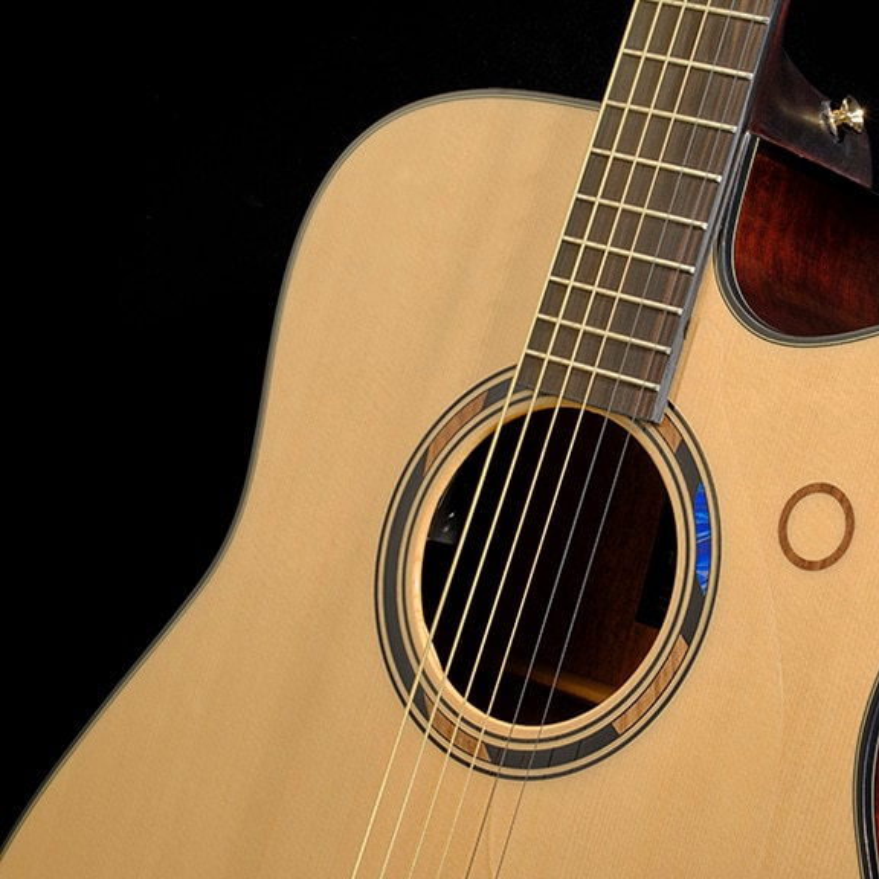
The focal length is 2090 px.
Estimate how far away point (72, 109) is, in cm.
92.7
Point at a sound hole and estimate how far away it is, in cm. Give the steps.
Position in the image: (550, 566)
Endpoints: (510, 722), (589, 414)
Size in the image = sqrt((589 - 510)^2 + (722 - 414)^2) = 318 px
Physical size: about 11.6 cm
Depth = focal length * physical size / size in the image = 2090 * 11.6 / 318 = 76.2 cm
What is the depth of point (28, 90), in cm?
92.4
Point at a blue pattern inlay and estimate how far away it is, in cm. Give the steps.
Position in the image: (702, 539)
Endpoints: (701, 482), (704, 594)
Size in the image = sqrt((704 - 701)^2 + (594 - 482)^2) = 112 px
Physical size: about 3.4 cm
Depth = focal length * physical size / size in the image = 2090 * 3.4 / 112 = 63.4 cm
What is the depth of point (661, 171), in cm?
68.4
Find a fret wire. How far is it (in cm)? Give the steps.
Position in the image: (617, 295)
Endpoints: (550, 280), (682, 312)
Size in the image = sqrt((682 - 550)^2 + (312 - 280)^2) = 136 px
Physical size: about 4.4 cm
Depth = focal length * physical size / size in the image = 2090 * 4.4 / 136 = 67.6 cm
